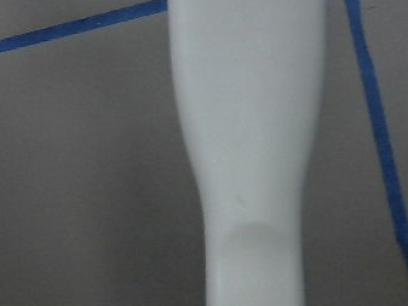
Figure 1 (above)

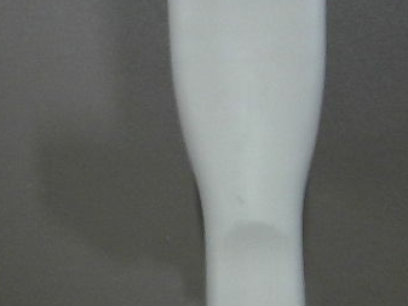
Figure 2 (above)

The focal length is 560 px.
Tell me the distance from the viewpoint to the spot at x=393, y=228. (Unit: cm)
20.0

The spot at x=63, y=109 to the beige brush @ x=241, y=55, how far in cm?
9.2

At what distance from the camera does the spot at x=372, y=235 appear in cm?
20.1

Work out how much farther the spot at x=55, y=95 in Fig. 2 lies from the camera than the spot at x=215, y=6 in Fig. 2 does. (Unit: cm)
6.8

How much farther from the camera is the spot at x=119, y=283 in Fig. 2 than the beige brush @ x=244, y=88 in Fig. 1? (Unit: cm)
8.5

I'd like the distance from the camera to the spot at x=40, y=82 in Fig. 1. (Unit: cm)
41.6

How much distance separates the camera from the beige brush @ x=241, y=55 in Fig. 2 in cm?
13.8

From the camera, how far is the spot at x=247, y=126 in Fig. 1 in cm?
13.0

